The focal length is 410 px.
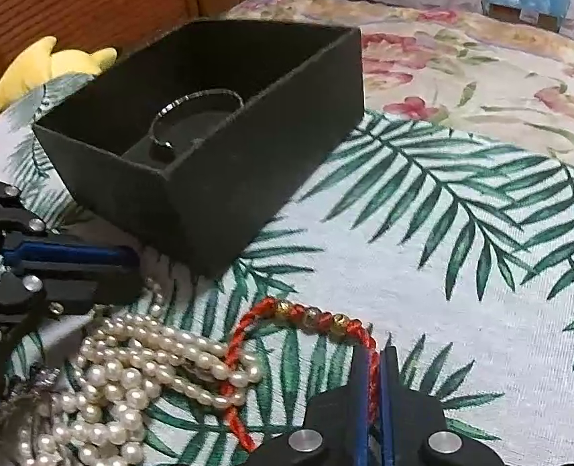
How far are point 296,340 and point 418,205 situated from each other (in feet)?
0.264

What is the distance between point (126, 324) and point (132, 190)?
5.1 centimetres

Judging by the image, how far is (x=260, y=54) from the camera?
0.228 metres

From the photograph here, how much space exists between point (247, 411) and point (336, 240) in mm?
78

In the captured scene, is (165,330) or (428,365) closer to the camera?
(428,365)

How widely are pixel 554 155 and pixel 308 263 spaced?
631 millimetres

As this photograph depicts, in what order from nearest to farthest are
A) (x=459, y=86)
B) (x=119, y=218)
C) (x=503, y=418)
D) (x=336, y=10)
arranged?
(x=503, y=418), (x=119, y=218), (x=459, y=86), (x=336, y=10)

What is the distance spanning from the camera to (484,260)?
148 mm

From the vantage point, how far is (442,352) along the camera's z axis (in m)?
0.128

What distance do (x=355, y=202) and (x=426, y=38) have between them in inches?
39.59

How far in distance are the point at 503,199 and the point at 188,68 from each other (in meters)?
0.210

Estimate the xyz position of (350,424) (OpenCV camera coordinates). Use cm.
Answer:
(1.3, 4.2, 8.3)

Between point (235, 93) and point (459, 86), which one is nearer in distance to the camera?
point (235, 93)

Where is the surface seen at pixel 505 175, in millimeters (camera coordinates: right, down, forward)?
(103, -29, 176)

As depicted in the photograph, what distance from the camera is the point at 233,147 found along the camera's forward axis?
0.145 metres

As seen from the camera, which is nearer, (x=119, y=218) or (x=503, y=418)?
(x=503, y=418)

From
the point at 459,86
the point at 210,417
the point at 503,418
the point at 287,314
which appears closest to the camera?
the point at 503,418

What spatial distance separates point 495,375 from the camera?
11.7 centimetres

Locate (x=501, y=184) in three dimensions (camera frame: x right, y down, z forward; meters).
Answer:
(0.099, -0.024, 0.174)

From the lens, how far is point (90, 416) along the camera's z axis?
0.125 meters

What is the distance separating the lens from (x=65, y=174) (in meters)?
0.199

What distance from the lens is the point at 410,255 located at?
0.157 meters

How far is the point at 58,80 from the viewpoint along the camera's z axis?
403 mm
